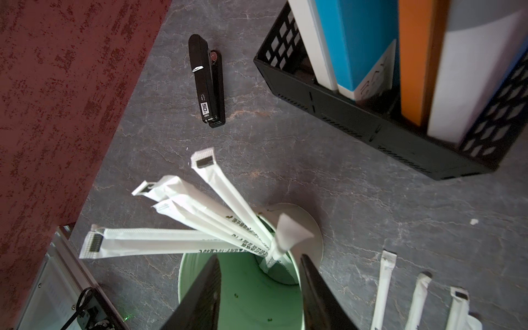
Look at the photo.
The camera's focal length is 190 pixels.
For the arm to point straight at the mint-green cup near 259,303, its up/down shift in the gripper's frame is 14 cm down.
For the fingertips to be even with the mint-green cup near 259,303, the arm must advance 6 cm.
